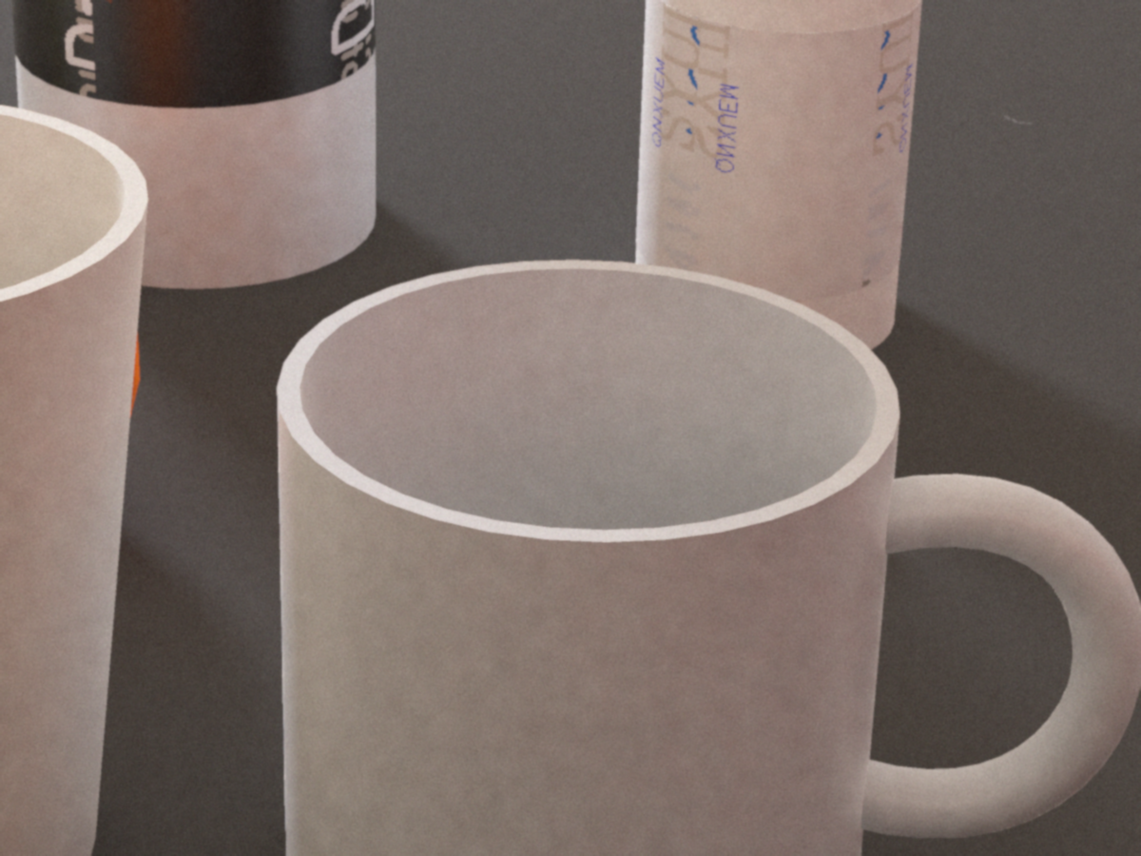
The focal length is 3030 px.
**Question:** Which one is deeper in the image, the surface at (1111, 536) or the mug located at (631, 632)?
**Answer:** the surface at (1111, 536)

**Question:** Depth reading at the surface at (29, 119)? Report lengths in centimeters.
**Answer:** 43.4cm

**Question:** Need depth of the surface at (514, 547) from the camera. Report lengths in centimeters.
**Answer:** 37.7cm

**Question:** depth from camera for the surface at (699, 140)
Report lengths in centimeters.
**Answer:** 58.8cm

